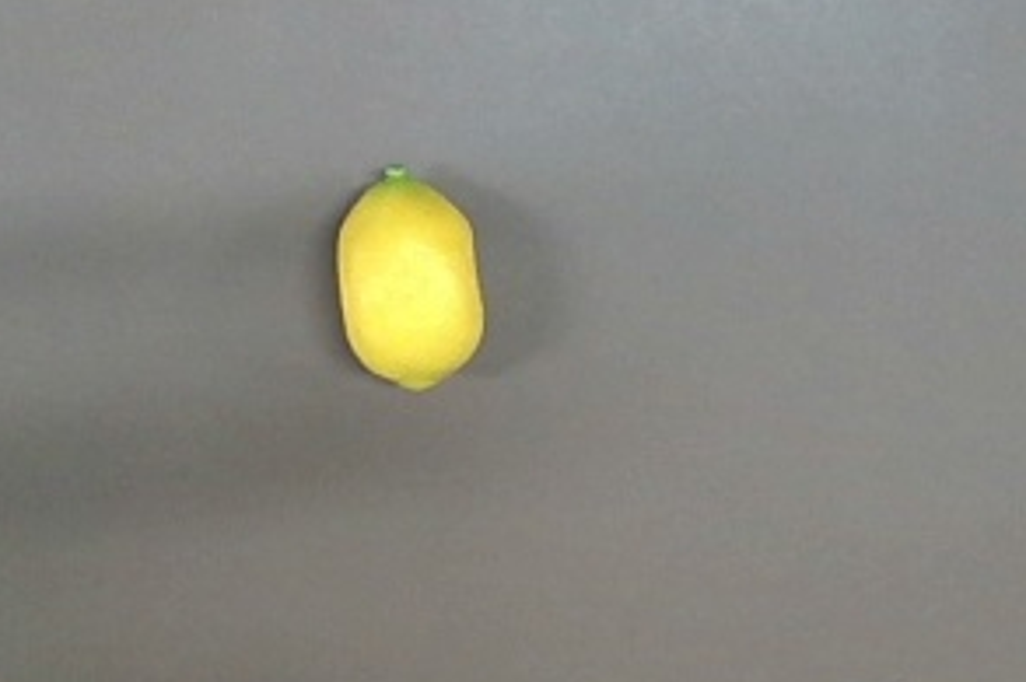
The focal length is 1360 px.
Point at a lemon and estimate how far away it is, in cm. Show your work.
Location: (407, 285)
Opposite edges: (409, 173), (409, 389)
Size in pixels = 389 - 173 = 216 px
Physical size ≈ 9.0 cm
Depth = focal length * physical size / size in pixels = 1360 * 9.0 / 216 = 56.7 cm
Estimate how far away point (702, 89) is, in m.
0.595
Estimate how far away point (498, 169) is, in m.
0.597
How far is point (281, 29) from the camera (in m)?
0.587
